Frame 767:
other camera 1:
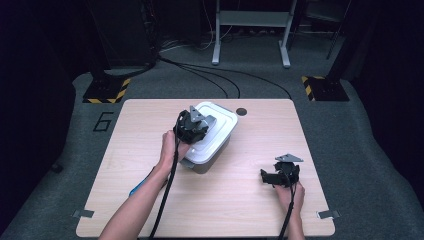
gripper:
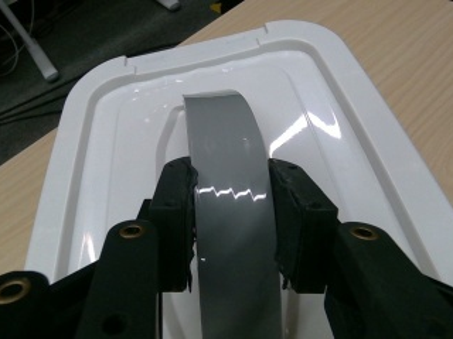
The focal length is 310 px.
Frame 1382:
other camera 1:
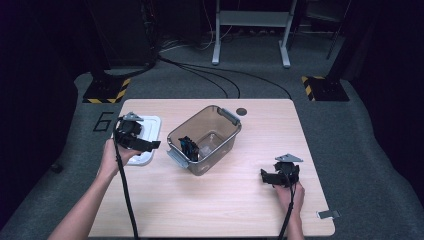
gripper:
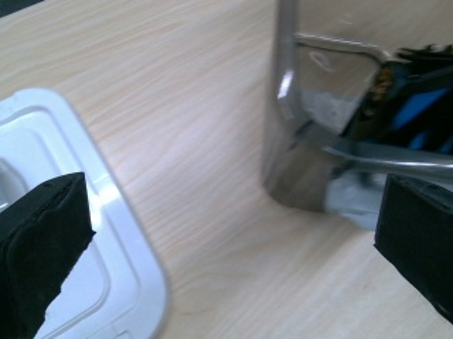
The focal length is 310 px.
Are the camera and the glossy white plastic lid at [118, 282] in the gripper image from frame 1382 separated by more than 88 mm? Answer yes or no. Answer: yes
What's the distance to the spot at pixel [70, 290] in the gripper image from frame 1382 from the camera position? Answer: approximately 213 mm
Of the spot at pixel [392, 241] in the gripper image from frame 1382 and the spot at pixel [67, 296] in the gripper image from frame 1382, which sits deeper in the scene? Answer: the spot at pixel [67, 296] in the gripper image from frame 1382
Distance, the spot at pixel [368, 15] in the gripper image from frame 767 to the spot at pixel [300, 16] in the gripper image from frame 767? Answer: approximately 83 mm
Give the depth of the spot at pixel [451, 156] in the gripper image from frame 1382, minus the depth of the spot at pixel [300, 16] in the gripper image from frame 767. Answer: -283 mm
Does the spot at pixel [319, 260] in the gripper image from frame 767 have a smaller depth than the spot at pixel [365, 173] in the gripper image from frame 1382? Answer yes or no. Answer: yes
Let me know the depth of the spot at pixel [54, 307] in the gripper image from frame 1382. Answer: approximately 207 mm
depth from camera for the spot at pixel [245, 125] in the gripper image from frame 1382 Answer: approximately 284 mm
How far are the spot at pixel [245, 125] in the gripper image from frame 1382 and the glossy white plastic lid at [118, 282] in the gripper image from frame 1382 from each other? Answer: approximately 170 mm
